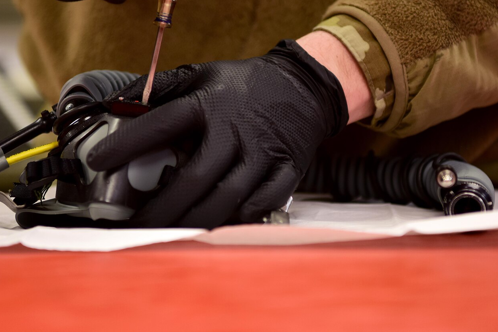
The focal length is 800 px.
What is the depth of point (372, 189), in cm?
65.3
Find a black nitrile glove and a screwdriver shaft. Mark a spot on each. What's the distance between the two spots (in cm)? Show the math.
Black nitrile glove: at (230, 134), depth ≈ 50.9 cm
Screwdriver shaft: at (152, 66), depth ≈ 54.6 cm
Gap across the image ≈ 6.8 cm
Depth gap = 54.6 − 50.9 = 3.7 cm
Straight-line distance = √(gap across the image² + depth gap²) = √(6.8² + 3.7²) = 7.7 cm
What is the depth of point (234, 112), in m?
0.518
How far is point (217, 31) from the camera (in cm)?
77.4
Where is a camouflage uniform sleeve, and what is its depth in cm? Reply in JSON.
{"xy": [366, 63], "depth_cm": 59.8}
